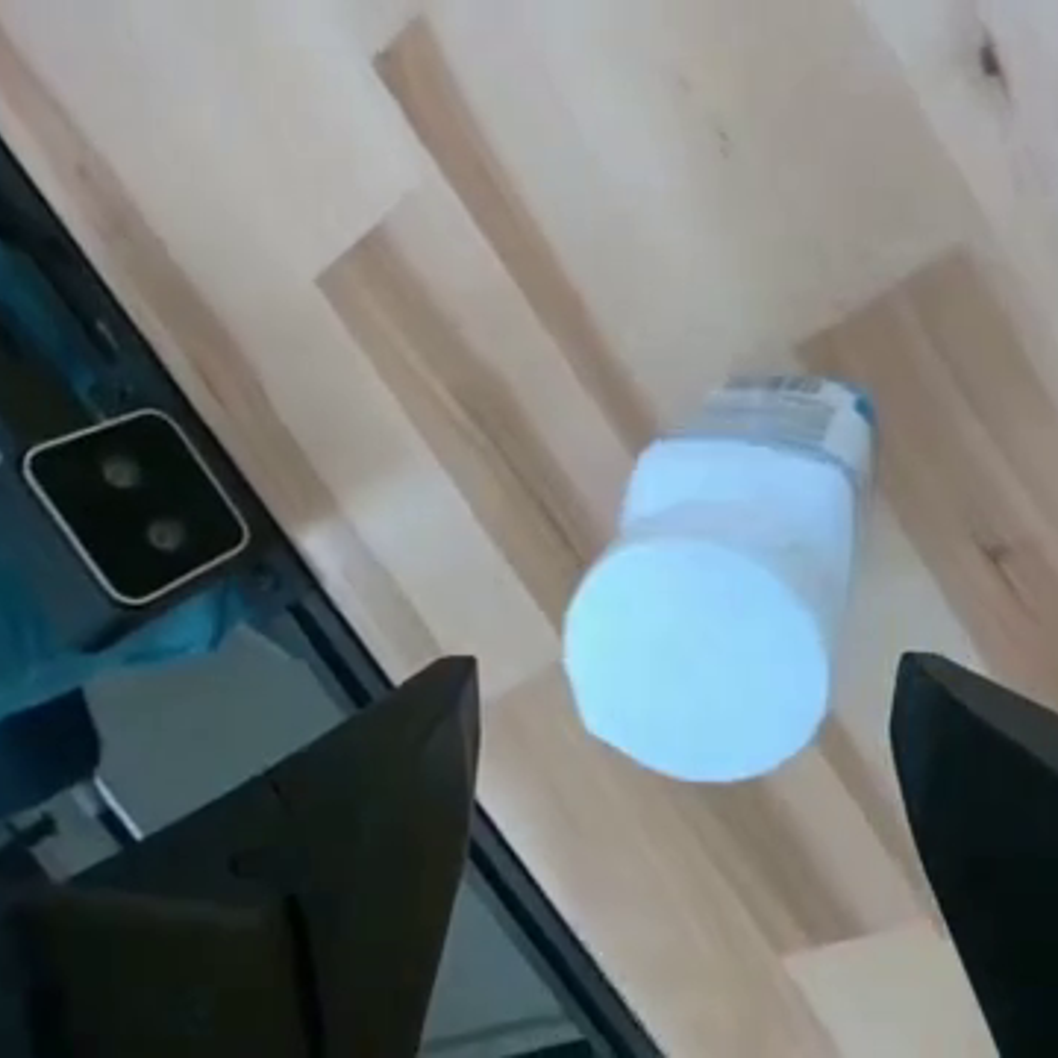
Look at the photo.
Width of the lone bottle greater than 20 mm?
yes
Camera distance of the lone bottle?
130 mm
